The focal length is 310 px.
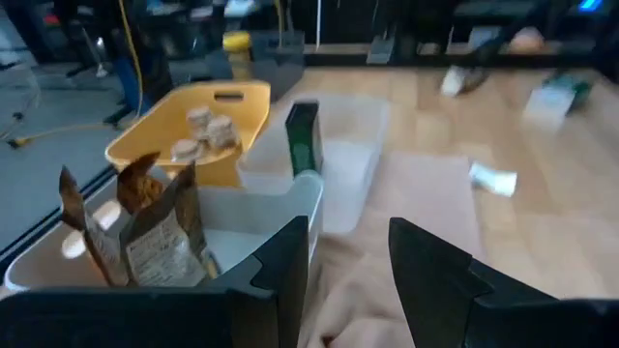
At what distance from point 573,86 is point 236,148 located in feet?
1.70

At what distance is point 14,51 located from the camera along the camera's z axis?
348.5 centimetres

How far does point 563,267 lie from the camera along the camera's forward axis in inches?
10.56

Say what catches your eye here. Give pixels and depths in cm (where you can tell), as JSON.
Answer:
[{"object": "clear tray", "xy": [348, 145]}, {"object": "grey tray", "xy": [243, 217], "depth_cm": 30.6}, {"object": "beige cloth", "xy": [426, 198], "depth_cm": 34.7}, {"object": "yellow tray", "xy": [169, 120], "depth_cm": 42.4}, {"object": "dark box", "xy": [302, 136], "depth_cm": 33.5}]

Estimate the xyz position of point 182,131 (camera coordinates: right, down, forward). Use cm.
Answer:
(-18.5, -6.5, 44.5)

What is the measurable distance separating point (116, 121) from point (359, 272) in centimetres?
308.8

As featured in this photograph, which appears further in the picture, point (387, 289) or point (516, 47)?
point (516, 47)

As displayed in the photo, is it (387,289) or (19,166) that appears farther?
(19,166)

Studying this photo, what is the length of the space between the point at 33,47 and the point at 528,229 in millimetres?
4850

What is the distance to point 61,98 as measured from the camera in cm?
327.6

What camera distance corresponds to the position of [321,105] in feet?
1.42

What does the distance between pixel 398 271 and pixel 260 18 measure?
2.40m

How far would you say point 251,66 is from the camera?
1.789ft

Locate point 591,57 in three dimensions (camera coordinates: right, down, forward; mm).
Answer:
(545, -234, 605)

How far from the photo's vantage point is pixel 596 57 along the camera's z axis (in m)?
0.60

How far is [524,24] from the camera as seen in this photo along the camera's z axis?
1.963 feet

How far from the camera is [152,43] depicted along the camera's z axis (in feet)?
8.67

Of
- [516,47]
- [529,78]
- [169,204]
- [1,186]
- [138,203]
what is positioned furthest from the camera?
[1,186]
